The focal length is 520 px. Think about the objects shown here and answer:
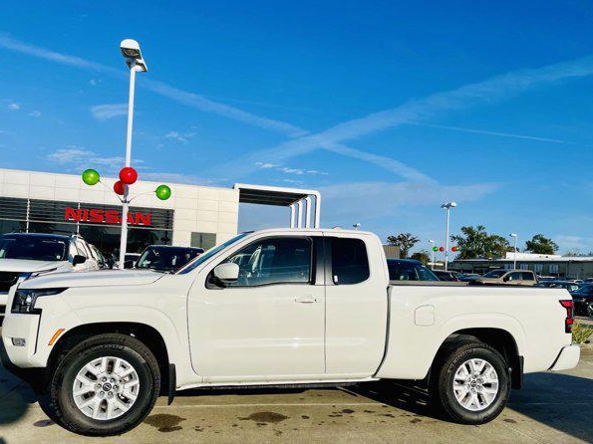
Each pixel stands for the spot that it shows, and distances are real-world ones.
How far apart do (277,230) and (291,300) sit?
28.7 inches

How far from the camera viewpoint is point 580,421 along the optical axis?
5.50 metres

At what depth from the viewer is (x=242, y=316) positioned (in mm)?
4723

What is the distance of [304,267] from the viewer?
5.04 metres

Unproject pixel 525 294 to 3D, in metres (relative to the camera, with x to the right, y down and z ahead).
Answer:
(2.39, 0.75, 5.43)

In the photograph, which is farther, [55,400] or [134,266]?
[134,266]

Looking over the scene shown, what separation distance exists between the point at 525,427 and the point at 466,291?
4.81ft

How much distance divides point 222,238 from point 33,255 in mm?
19934

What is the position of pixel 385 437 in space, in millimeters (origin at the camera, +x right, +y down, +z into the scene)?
(800, 1947, 4698)

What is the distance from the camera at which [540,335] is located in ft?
17.7

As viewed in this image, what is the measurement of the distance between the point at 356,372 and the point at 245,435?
1.18 meters

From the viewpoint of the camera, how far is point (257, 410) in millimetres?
5399

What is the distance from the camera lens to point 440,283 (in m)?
5.90

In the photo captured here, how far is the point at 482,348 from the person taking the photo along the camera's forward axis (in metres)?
5.23

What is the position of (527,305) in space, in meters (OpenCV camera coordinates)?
(2.38, 0.86, 5.35)

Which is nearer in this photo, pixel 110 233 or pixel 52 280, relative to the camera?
pixel 52 280

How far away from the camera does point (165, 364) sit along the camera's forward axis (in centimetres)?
482

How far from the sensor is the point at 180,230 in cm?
2926

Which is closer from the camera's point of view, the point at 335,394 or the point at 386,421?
the point at 386,421

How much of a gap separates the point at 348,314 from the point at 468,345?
131cm

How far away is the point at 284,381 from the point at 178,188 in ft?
82.7

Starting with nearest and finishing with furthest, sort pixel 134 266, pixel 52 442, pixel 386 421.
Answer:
1. pixel 52 442
2. pixel 386 421
3. pixel 134 266

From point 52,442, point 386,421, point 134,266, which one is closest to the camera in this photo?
point 52,442
